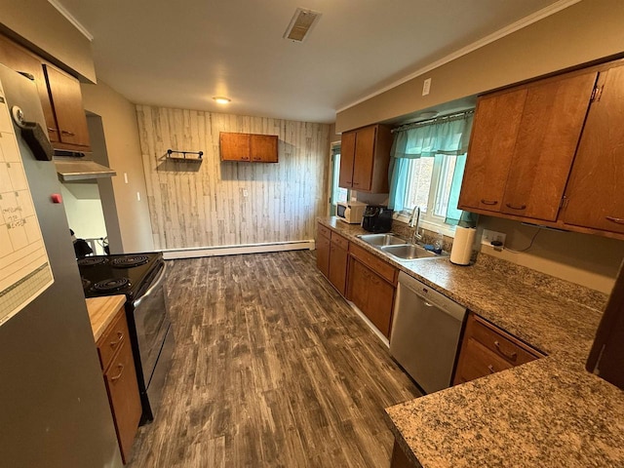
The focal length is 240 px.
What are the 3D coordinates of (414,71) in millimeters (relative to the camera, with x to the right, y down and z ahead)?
(915, -1444, 2176)

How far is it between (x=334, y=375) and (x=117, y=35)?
3066 millimetres

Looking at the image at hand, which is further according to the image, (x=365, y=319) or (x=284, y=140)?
(x=284, y=140)

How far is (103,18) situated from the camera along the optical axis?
1562 millimetres

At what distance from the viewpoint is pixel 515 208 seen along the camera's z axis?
1543mm

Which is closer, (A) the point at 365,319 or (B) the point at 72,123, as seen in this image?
(B) the point at 72,123

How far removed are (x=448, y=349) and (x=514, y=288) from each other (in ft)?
2.02

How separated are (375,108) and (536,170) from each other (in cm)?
179

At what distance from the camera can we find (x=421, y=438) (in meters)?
0.67

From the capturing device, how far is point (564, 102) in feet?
4.24

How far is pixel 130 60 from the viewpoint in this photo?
85.8 inches

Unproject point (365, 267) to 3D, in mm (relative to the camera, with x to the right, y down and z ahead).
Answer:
(573, 363, 2637)

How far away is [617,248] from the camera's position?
134cm

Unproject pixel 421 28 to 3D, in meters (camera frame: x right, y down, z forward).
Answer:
(0.70, -1.31, 1.57)

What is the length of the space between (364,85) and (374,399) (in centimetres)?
293

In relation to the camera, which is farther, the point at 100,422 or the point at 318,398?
the point at 318,398

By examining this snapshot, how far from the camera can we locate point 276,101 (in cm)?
337

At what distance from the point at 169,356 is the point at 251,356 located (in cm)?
67

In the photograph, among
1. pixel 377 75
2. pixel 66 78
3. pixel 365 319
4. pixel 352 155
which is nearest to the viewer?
pixel 66 78

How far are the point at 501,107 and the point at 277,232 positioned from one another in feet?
13.2

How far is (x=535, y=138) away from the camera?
1.43m

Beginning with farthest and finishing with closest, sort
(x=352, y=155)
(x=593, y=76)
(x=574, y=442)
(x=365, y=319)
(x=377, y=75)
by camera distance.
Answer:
(x=352, y=155)
(x=365, y=319)
(x=377, y=75)
(x=593, y=76)
(x=574, y=442)

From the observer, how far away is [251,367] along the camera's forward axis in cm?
211
